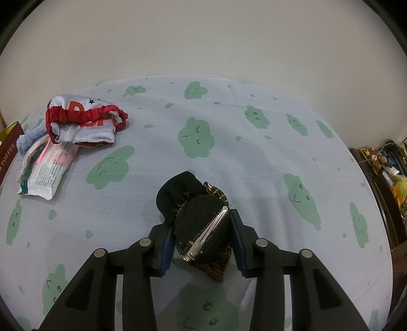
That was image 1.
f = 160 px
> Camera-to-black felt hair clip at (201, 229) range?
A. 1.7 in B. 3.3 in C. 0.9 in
B.
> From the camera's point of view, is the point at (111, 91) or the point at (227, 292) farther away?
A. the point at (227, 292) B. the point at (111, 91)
B.
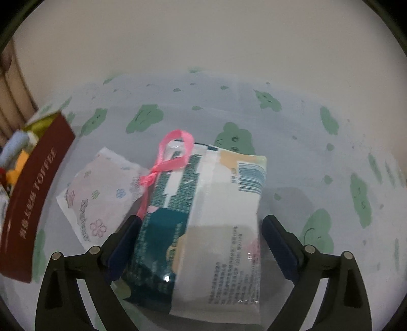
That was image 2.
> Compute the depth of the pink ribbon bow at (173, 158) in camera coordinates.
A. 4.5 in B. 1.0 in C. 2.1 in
A.
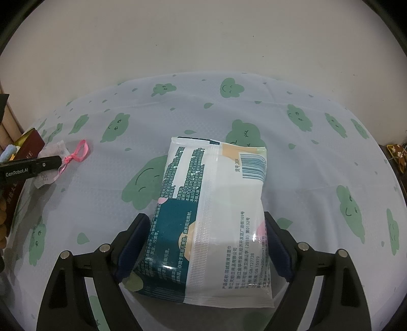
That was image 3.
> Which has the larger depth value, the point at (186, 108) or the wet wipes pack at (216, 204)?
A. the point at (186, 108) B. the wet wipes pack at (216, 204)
A.
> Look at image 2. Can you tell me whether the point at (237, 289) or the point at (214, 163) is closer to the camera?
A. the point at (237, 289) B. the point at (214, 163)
A.
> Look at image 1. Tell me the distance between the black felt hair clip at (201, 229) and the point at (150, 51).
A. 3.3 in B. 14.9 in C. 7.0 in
B.
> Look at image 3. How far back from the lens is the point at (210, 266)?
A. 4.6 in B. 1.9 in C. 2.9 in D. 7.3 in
C.
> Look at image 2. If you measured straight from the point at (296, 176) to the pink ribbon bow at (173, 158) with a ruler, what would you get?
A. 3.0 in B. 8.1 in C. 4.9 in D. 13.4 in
C.
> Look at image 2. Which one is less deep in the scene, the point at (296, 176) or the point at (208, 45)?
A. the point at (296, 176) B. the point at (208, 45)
A.
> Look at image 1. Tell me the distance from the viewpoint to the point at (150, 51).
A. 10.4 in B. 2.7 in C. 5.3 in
A.
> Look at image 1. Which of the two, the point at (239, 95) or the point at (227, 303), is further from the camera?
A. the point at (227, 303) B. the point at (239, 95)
B.
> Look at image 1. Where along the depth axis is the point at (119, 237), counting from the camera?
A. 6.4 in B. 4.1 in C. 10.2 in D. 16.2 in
B.
